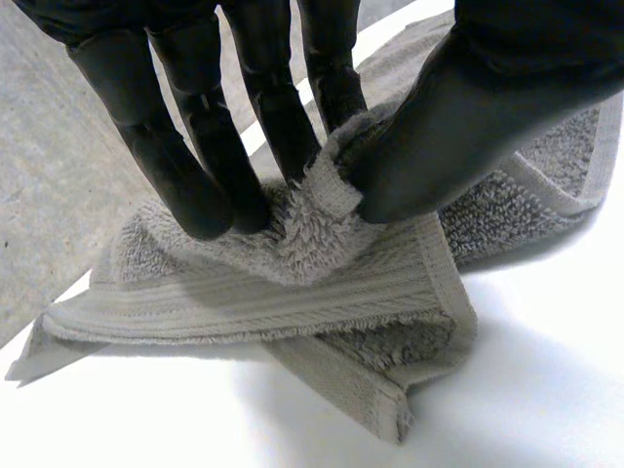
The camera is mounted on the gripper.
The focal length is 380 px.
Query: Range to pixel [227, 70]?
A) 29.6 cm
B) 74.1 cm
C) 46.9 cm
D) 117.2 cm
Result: B) 74.1 cm
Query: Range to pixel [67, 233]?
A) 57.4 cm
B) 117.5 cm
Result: A) 57.4 cm
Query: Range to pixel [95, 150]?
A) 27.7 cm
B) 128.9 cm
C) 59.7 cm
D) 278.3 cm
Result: C) 59.7 cm
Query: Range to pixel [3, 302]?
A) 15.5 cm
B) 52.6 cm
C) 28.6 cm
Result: B) 52.6 cm
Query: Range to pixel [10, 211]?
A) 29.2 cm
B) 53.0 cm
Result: B) 53.0 cm
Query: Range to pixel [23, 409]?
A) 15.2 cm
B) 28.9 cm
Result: B) 28.9 cm
